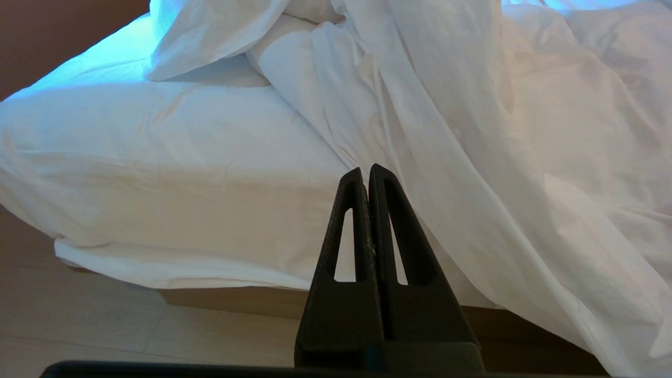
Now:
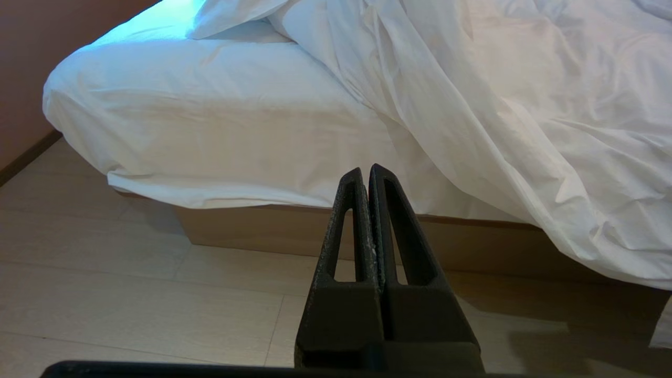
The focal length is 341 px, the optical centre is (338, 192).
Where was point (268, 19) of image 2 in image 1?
[244, 54]
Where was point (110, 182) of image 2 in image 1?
[57, 253]
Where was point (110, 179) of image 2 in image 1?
[57, 249]
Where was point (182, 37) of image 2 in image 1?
[140, 78]
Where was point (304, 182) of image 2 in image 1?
[290, 260]
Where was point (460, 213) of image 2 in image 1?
[486, 304]
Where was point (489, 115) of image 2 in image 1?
[550, 236]
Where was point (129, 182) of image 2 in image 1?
[79, 254]
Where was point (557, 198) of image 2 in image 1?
[653, 351]
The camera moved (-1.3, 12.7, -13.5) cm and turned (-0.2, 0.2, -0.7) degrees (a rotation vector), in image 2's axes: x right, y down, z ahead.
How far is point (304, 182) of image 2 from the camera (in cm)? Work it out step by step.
Same point in image 1: (290, 260)
Lens distortion: small
Without the rotation = (290, 260) rotated by (0.2, -0.2, 0.7) degrees = (288, 258)
Shift in y = 258 − 182 = 76 px
Pixels from centre = 258 − 192 = 66 px
Depth = (focal length × move down − pixels from centre × move ahead) / shift = (341 × 12.7 − 66 × (-13.5)) / 76 = (4330.7 − (-891)) / 76 = 5221.7 / 76 = 68.7 cm
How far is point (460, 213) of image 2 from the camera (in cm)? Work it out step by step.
Same point in image 1: (486, 304)
Lens distortion: small
Without the rotation = (486, 304) rotated by (0.2, -0.2, 0.7) degrees = (483, 304)
Shift in y = 304 − 213 = 91 px
Pixels from centre = 304 − 192 = 112 px
Depth = (focal length × move down − pixels from centre × move ahead) / shift = (341 × 12.7 − 112 × (-13.5)) / 91 = (4330.7 − (-1512)) / 91 = 5842.7 / 91 = 64.2 cm
